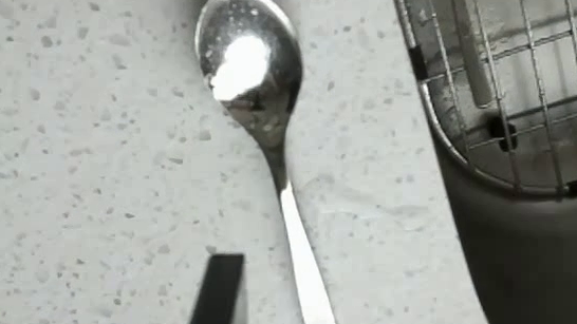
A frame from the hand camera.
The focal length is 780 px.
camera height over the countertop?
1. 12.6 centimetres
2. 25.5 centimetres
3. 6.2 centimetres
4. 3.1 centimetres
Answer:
2. 25.5 centimetres
